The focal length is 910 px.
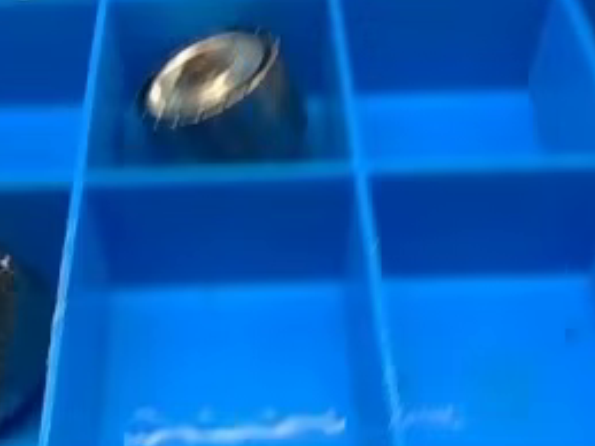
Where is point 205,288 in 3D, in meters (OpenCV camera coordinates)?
(-0.020, 0.014, 0.200)

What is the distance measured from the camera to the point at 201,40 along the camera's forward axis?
0.208 m

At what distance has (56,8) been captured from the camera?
8.07 inches

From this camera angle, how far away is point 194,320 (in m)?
0.196

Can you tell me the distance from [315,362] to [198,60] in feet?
0.235

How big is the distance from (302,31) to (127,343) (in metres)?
0.082

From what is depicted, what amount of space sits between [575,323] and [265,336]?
6.5cm

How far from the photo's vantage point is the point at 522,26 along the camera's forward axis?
0.214 metres

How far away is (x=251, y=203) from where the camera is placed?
0.181 m

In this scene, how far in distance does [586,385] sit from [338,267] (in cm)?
5.4

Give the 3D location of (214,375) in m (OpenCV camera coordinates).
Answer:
(-0.017, 0.031, 0.189)

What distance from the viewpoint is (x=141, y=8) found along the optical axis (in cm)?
20.4

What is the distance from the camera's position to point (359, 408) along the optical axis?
0.179 metres

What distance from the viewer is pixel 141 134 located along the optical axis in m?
0.206

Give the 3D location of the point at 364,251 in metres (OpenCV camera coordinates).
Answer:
(0.012, 0.005, 0.172)

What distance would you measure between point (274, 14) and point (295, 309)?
68 mm

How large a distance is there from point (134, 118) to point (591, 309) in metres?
0.108

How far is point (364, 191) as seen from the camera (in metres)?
0.174
